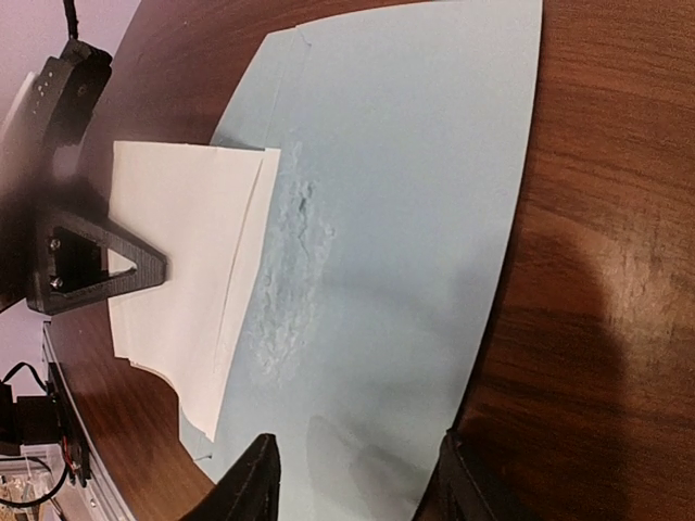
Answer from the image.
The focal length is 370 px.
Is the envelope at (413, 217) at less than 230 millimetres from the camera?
yes

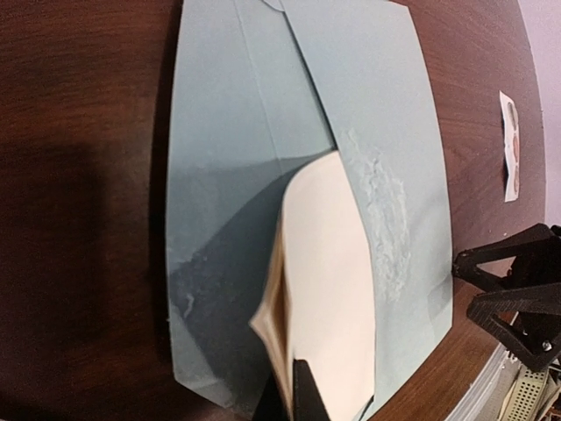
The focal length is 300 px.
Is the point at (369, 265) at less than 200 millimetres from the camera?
yes

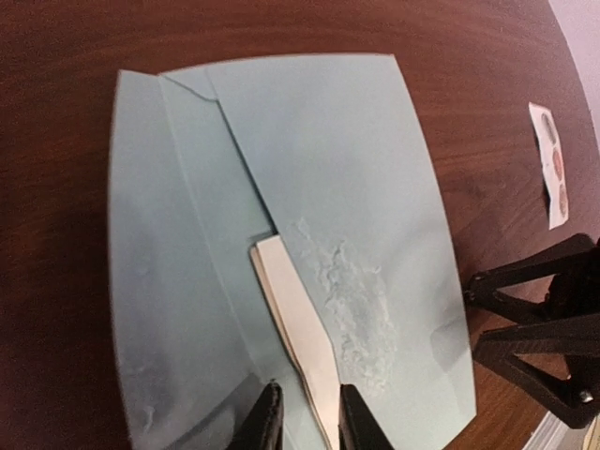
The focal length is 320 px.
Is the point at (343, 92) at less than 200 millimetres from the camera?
yes

